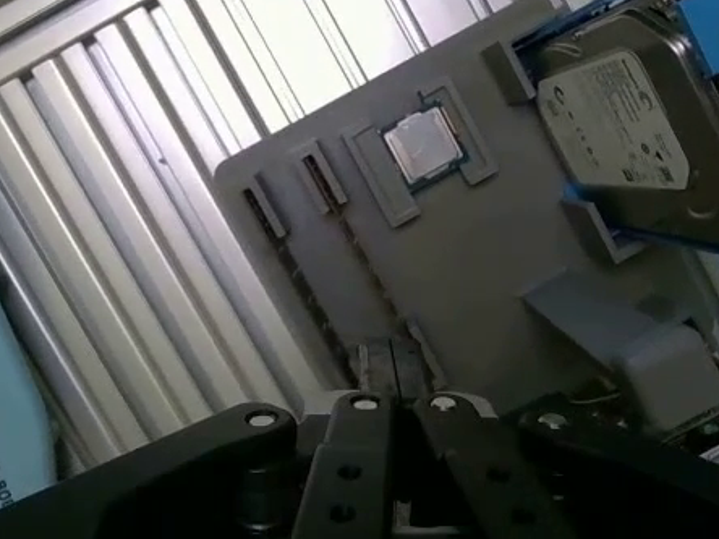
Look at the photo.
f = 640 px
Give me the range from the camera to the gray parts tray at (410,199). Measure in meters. Approx. 0.339 meters
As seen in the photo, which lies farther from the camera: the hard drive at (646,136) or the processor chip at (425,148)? The processor chip
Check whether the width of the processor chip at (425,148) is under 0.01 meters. Nope
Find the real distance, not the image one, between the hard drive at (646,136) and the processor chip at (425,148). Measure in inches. Approx. 4.6 inches
